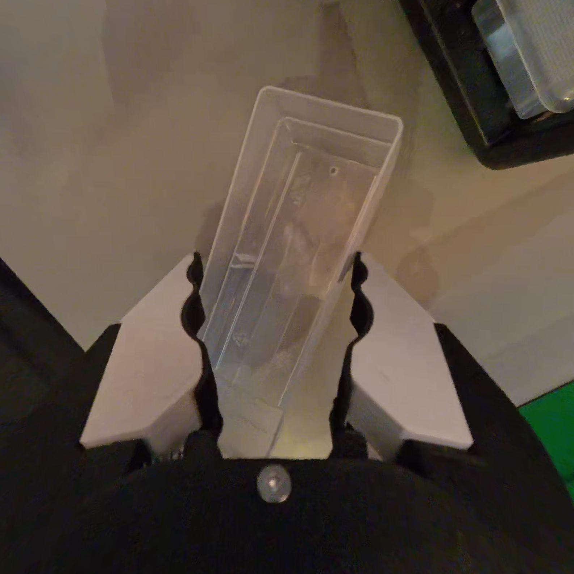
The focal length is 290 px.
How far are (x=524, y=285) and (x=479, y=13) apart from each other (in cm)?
14.0

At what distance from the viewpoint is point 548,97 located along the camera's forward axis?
10.8 cm

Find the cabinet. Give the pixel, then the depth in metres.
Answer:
(457,58), 0.129 metres

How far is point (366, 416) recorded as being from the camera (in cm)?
7.1

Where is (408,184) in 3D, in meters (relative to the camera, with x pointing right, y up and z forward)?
(0.065, 0.055, 0.158)

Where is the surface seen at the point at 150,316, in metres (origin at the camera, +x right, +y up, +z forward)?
(-0.042, -0.009, 0.089)

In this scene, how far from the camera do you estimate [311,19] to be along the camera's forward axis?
136 millimetres

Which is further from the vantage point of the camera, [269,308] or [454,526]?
[269,308]

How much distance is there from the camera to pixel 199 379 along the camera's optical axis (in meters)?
0.071

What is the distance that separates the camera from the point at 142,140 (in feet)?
0.455

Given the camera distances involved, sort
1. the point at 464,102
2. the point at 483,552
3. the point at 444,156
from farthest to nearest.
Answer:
1. the point at 444,156
2. the point at 464,102
3. the point at 483,552

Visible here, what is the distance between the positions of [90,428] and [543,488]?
8.8cm

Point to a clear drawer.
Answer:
(291, 250)

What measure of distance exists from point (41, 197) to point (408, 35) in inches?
7.72

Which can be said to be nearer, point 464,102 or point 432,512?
point 432,512

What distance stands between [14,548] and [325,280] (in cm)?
13.3

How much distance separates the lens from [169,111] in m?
0.137

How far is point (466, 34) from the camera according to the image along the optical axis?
12.7cm

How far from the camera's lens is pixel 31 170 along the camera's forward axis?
0.135m
